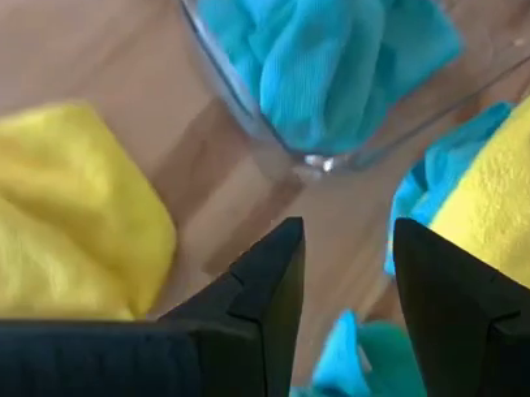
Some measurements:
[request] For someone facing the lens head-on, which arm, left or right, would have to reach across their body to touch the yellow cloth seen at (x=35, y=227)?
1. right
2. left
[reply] 2
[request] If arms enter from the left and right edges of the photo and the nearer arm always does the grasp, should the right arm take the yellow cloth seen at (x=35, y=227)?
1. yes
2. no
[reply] 2
